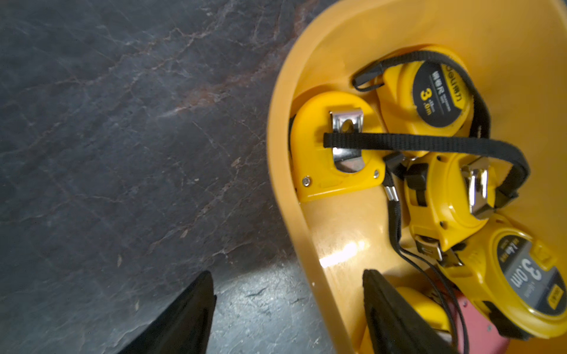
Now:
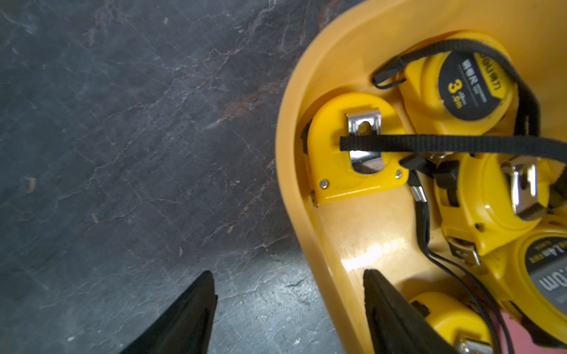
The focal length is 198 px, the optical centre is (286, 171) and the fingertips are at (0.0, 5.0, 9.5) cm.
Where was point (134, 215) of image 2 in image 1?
[57, 216]
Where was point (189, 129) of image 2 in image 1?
[139, 116]
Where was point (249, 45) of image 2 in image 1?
[218, 31]
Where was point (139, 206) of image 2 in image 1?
[65, 204]
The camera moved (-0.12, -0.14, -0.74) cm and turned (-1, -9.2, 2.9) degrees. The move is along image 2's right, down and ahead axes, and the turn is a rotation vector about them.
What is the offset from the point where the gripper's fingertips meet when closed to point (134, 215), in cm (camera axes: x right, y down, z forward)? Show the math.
In image 1: (57, 216)
Lens distortion: small, but non-square pixels can throw off triangulation
Estimated depth ~ 12.1 cm
Right of the camera ~ -9.3 cm
Down from the camera ~ 2.5 cm
From the fingertips = (right, down, depth) - fingertips = (-9.3, 2.5, 12.1) - (0.0, 5.0, 9.5) = (-9.3, -2.5, 2.6) cm
Would closing now pinch that exact spot? no
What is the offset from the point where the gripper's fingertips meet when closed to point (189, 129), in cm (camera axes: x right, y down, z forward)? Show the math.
In image 1: (139, 116)
Lens distortion: small
Without the rotation = (139, 116) rotated by (1, 9.2, -2.9) degrees = (181, 124)
Parallax in x = 181 - 189 = -8 px, too small to triangulate
Estimated depth ~ 12.3 cm
Right of the camera ~ -6.0 cm
Down from the camera ~ -2.4 cm
From the fingertips = (right, down, depth) - fingertips = (-6.0, -2.4, 12.3) - (0.0, 5.0, 9.5) = (-6.0, -7.4, 2.8) cm
Would closing now pinch that exact spot? no
